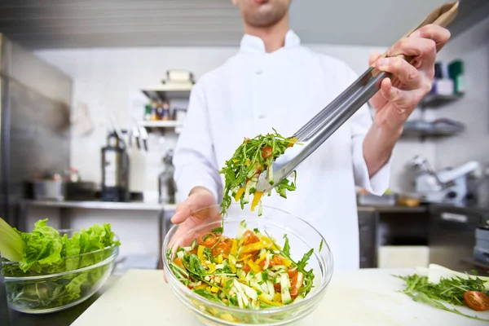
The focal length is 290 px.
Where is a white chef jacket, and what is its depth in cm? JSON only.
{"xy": [283, 110], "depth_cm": 76.7}
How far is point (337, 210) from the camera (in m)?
0.740
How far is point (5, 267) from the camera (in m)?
0.436
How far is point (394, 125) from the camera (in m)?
0.644
